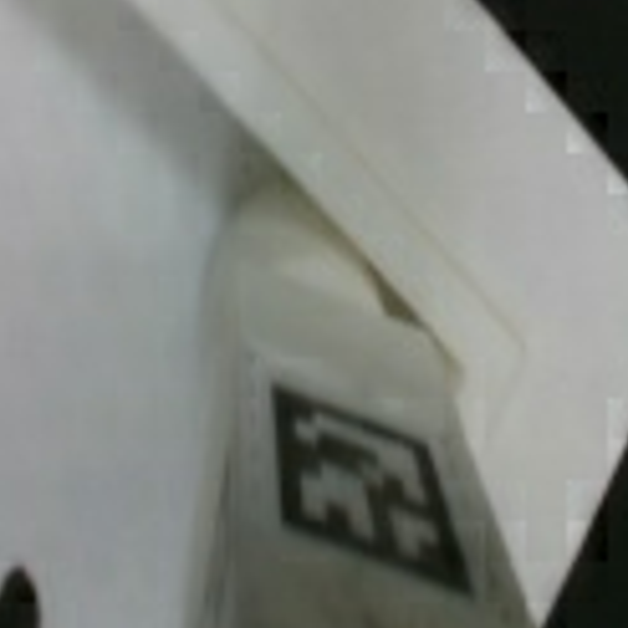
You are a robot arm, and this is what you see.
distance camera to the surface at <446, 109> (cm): 12.2
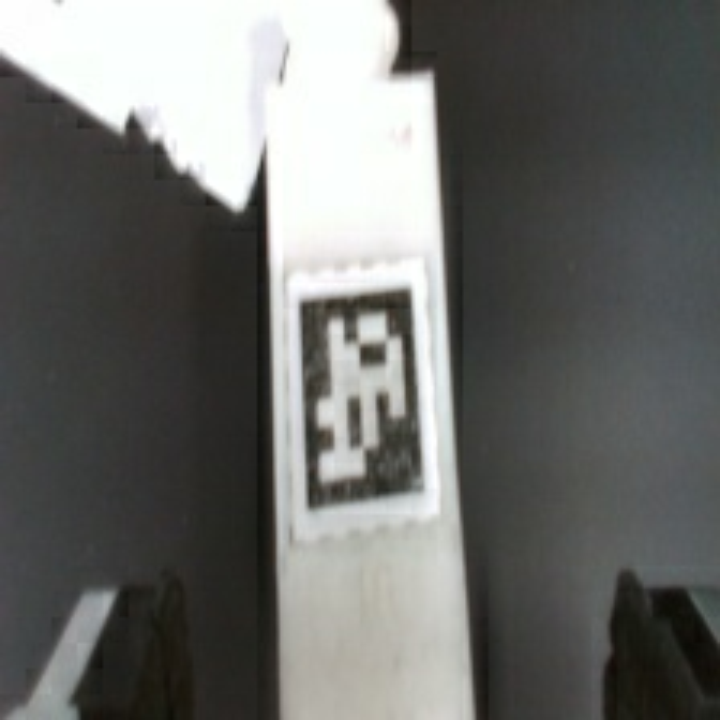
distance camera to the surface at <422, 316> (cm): 8.8
